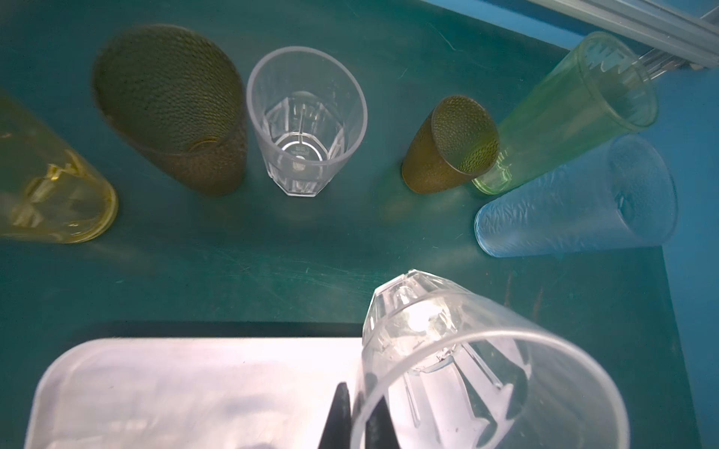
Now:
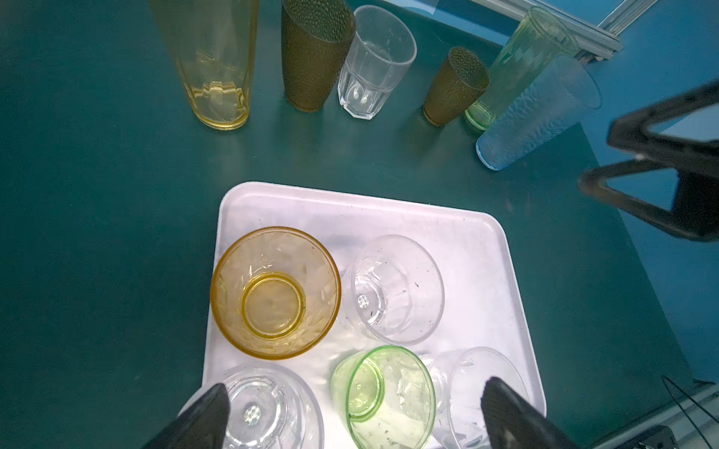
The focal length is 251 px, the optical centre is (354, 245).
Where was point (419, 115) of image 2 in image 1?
[396, 174]
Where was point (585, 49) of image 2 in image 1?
[674, 55]
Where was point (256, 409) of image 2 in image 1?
out of view
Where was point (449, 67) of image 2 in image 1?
[431, 136]
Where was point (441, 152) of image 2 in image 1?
[418, 237]
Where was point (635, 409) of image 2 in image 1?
out of view
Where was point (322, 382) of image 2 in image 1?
out of view
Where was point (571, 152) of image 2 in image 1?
hidden
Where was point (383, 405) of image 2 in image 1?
out of view
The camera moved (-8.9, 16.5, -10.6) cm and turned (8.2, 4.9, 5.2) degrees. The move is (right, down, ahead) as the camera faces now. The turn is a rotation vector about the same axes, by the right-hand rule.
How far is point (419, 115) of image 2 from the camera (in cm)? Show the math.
Same point in image 1: (396, 174)
Lens distortion: small, but non-square pixels can throw off triangulation
Estimated depth: about 40.5 cm
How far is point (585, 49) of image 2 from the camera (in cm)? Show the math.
Same point in image 1: (674, 55)
Lens distortion: small, but non-square pixels can throw off triangulation
Estimated depth: about 61.3 cm
